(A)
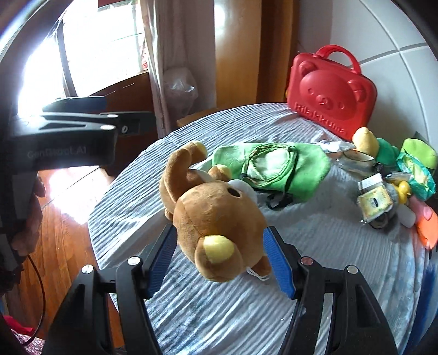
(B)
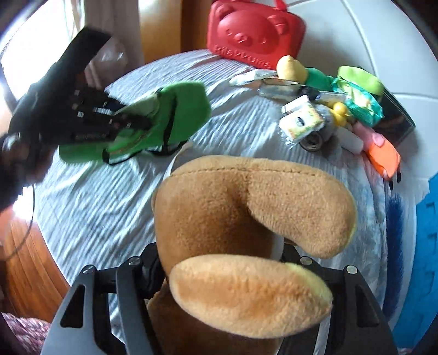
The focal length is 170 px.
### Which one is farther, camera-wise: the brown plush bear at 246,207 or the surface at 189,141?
The surface at 189,141.

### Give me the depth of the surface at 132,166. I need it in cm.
24.4 cm.

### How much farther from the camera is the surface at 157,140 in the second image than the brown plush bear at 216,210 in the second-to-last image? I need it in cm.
7.4 cm.

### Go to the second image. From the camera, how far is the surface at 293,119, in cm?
26.8 cm.

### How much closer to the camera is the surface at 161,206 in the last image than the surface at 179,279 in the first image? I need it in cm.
12.8 cm.

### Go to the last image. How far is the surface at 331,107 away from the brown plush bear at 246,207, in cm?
35.8 cm.

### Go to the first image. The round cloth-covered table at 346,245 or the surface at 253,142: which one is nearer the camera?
The round cloth-covered table at 346,245.

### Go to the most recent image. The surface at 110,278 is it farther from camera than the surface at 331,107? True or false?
False.

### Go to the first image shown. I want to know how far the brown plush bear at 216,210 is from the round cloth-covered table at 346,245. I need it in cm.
26.1 cm.

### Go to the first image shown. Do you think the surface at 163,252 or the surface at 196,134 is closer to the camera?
The surface at 163,252.

